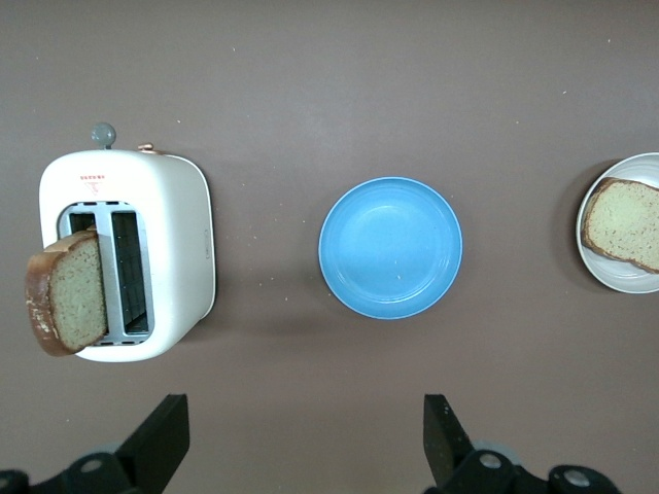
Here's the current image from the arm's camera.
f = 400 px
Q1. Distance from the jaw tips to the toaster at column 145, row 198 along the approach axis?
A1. 24.0 centimetres in the pointing direction.

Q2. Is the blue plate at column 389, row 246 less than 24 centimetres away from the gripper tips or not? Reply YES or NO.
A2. NO

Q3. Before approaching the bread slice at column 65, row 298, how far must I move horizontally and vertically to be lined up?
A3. 22.8 centimetres to the left and 0.3 centimetres up.

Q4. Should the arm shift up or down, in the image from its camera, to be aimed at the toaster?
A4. In the picture, up.

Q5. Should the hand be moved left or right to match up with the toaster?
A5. Confirmed: left.

